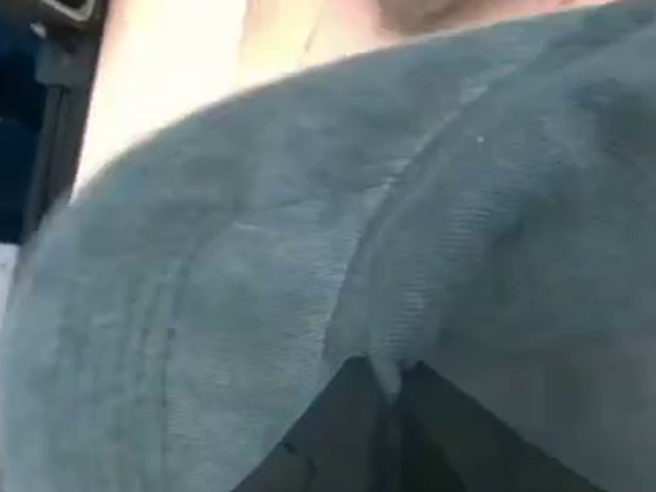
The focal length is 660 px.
### Between the spot at pixel (391, 100) and the spot at pixel (442, 211), how far is it?
A) 0.7 inches
B) 1.2 inches
C) 0.2 inches
D) 0.4 inches
B

### The spot at pixel (120, 148) or the spot at pixel (391, 100), farther from camera?
A) the spot at pixel (391, 100)
B) the spot at pixel (120, 148)
B

### What's the depth of the spot at pixel (442, 211) in this frame?
A) 4.6 inches
B) 3.2 inches
A

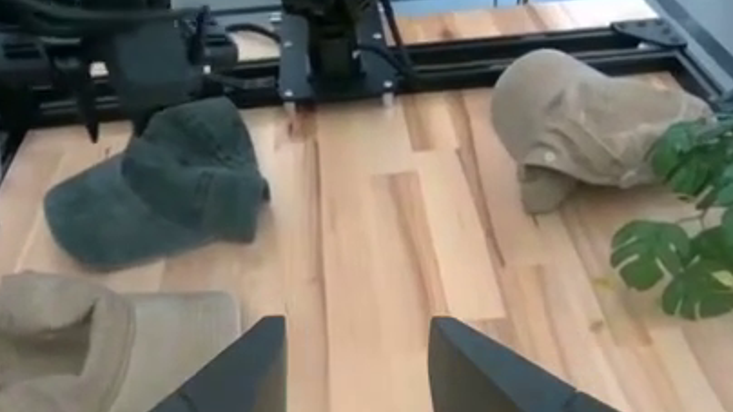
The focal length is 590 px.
### Between the spot at pixel (378, 144) and the spot at pixel (583, 171), how far is it?
A) 17.3 inches
B) 3.6 inches
C) 7.9 inches
C

### The spot at pixel (583, 171) or the spot at pixel (29, 17), farther from camera?
A) the spot at pixel (583, 171)
B) the spot at pixel (29, 17)
A

### What's the depth of the spot at pixel (693, 363) in this frame?
A) 16.5 inches
B) 26.1 inches
C) 10.5 inches
A

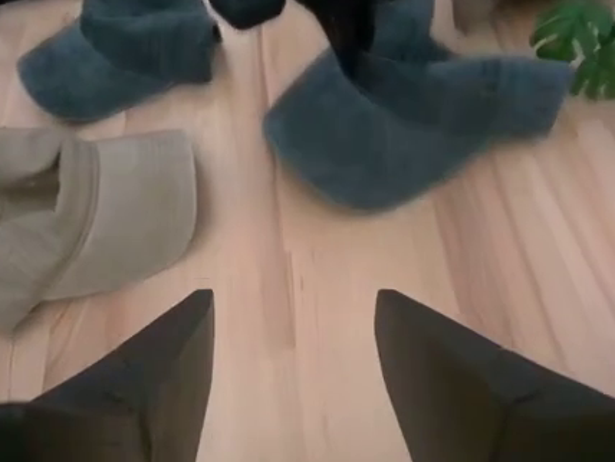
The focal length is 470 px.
### Between the spot at pixel (233, 349) and the spot at pixel (446, 98), how far is it?
A) 15.3 inches
B) 9.1 inches
B

### The spot at pixel (446, 98) or the spot at pixel (130, 66), farther from camera?
A) the spot at pixel (130, 66)
B) the spot at pixel (446, 98)
A

### What's the depth of the spot at pixel (176, 383) in this frame?
A) 4.7 inches
B) 8.3 inches
C) 2.7 inches
C

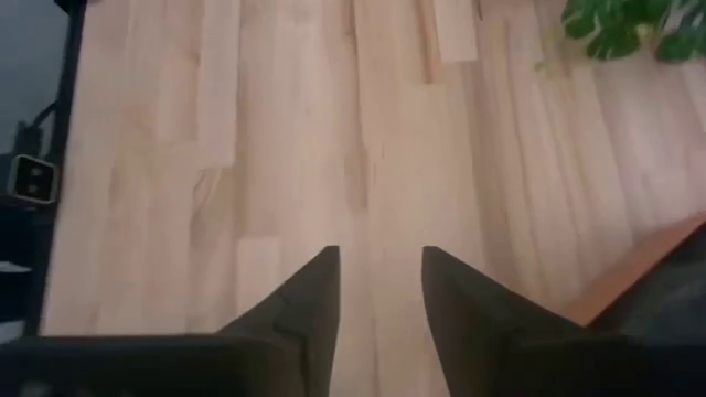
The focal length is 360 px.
### Between the spot at pixel (218, 291) and the spot at pixel (189, 151), how far is it?
A) 6.1 inches
B) 3.7 inches
A

### What's the depth of the spot at pixel (360, 167) in this frame?
A) 14.8 inches
B) 10.0 inches
C) 22.0 inches
D) 32.7 inches
A

